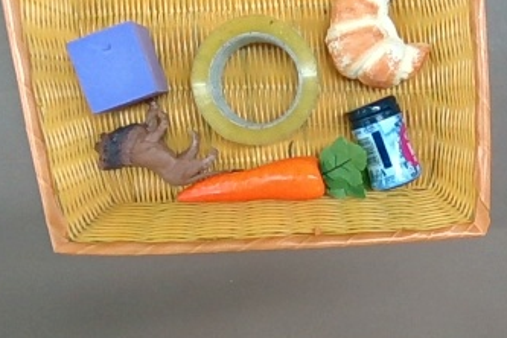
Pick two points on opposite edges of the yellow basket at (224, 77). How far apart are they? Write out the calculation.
Actual size ≈ 38.9 cm
Opposite edges: (20, 91), (486, 61)
Apparent size = sqrt((486 - 20)^2 + (91 - 61)^2) = 467 px
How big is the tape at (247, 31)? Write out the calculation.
Actual size ≈ 11.4 cm
Opposite edges: (247, 17), (263, 143)
Apparent size = sqrt((263 - 247)^2 + (143 - 17)^2) = 127 px
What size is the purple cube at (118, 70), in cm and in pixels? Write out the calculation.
Actual size ≈ 6.5 cm
Opposite edges: (103, 28), (131, 103)
Apparent size = sqrt((131 - 103)^2 + (103 - 28)^2) = 80 px
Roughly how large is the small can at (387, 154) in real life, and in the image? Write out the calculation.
Actual size ≈ 7.5 cm
Opposite edges: (370, 104), (398, 184)
Apparent size = sqrt((398 - 370)^2 + (184 - 104)^2) = 85 px
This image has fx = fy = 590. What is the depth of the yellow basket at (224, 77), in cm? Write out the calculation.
Distance = focal length * actual size / apparent size = 590 * 38.9 / 467 = 49.1 cm
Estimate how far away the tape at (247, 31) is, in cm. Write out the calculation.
Distance = focal length * actual size / apparent size = 590 * 11.4 / 127 = 53.0 cm
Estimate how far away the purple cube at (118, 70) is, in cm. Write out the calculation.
Distance = focal length * actual size / apparent size = 590 * 6.5 / 80 = 47.9 cm
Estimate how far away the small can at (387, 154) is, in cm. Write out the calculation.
Distance = focal length * actual size / apparent size = 590 * 7.5 / 85 = 52.1 cm
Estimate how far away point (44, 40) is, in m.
0.506
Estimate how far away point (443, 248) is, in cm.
58.5
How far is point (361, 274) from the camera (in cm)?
59.0
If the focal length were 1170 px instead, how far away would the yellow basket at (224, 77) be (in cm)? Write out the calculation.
Distance = focal length * actual size / apparent size = 1170 * 38.9 / 467 = 97.5 cm
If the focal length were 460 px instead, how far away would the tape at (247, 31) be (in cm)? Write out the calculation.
Distance = focal length * actual size / apparent size = 460 * 11.4 / 127 = 41.3 cm
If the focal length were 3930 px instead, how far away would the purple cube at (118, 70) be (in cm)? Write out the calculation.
Distance = focal length * actual size / apparent size = 3930 * 6.5 / 80 = 319.3 cm
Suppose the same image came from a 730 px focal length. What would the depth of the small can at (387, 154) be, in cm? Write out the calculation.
Distance = focal length * actual size / apparent size = 730 * 7.5 / 85 = 64.4 cm
